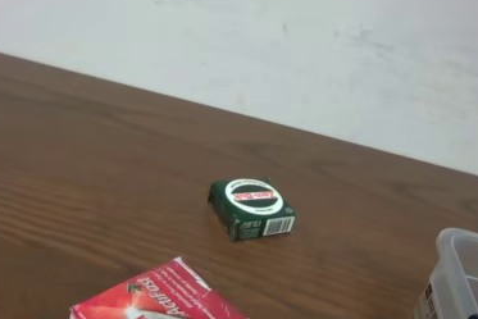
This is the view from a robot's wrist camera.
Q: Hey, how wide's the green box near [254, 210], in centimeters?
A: 6.9cm
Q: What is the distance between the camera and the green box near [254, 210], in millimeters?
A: 375mm
